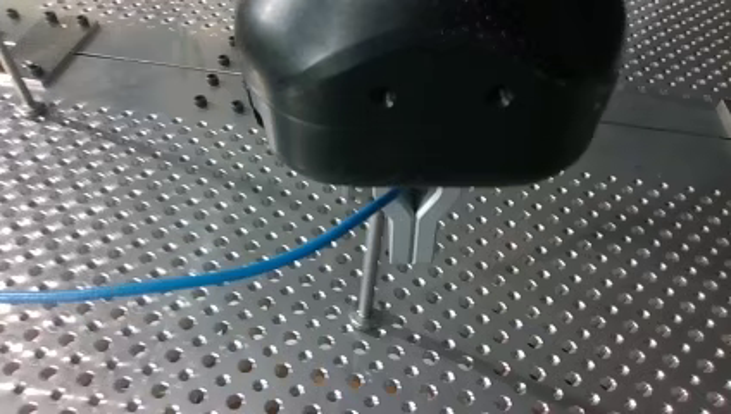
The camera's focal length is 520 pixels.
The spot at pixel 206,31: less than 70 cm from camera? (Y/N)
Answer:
Y
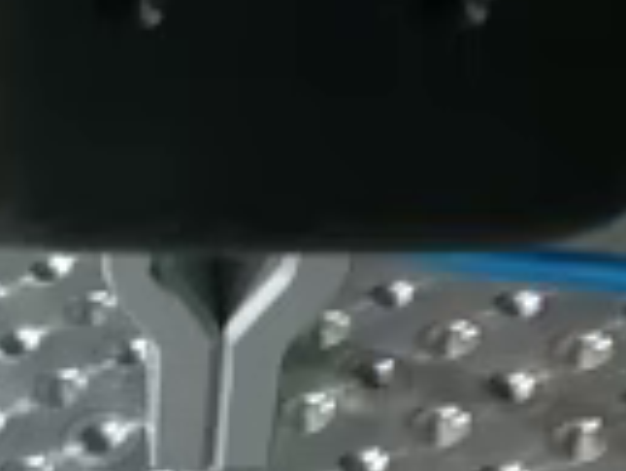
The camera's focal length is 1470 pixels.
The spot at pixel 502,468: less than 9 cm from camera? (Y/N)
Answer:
N
